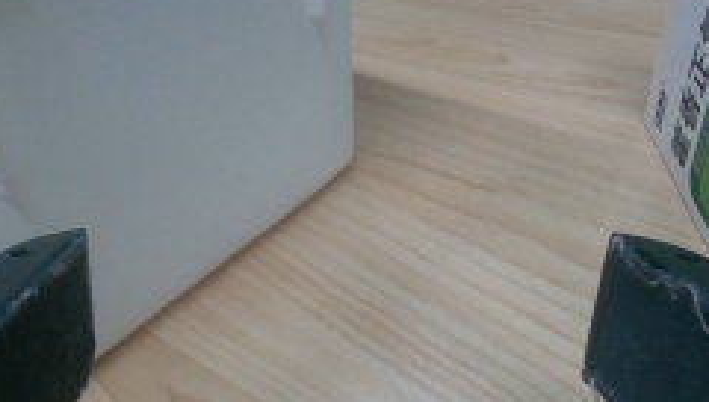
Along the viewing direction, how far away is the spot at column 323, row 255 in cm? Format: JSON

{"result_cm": 20.9}

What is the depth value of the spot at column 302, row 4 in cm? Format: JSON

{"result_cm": 18.8}

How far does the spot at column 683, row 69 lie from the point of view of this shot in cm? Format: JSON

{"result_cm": 22.2}

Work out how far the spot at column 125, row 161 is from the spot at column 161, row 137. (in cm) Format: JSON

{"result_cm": 1.2}

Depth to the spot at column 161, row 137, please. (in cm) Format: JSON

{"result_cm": 16.1}

